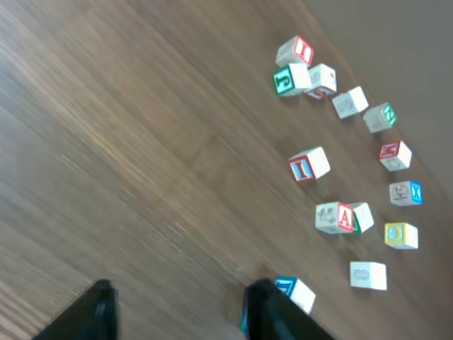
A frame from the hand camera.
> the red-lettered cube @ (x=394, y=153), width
The red-lettered cube @ (x=394, y=153): about 4.7 cm.
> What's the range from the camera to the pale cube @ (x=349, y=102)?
That's 45.8 cm.
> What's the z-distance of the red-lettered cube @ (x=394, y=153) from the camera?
It's 49.5 cm away.
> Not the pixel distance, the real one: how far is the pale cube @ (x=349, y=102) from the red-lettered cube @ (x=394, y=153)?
Straight line: 11.2 cm.
